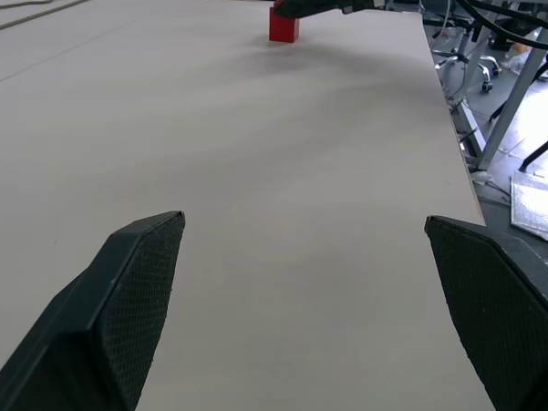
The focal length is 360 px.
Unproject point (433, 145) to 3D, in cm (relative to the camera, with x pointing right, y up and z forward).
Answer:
(11.5, 4.3, 25.5)

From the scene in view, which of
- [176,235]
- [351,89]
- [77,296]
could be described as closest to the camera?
[77,296]

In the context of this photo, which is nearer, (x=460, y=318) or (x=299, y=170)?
(x=460, y=318)

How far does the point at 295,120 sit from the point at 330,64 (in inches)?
5.08

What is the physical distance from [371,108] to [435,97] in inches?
2.76

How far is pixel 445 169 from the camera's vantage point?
9.21 inches

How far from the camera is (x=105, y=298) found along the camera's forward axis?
0.201 feet

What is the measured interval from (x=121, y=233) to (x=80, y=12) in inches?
23.92

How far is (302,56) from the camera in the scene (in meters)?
0.387

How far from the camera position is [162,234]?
8.5 centimetres

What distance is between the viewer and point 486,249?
0.241 feet

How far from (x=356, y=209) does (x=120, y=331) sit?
6.10 inches

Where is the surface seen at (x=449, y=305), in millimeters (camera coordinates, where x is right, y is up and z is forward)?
(44, -25, 89)

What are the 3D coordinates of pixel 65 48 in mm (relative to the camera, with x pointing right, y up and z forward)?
(-241, 182, 414)

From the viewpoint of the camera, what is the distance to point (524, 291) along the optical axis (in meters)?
0.062

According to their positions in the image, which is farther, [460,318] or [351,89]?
[351,89]

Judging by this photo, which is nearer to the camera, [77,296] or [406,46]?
[77,296]

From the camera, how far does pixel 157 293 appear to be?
7.8 centimetres

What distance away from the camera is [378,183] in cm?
22.0

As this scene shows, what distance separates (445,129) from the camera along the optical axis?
0.273 meters

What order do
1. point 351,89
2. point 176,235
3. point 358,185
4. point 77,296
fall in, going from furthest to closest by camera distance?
point 351,89 > point 358,185 > point 176,235 > point 77,296

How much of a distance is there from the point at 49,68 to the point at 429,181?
37.6cm
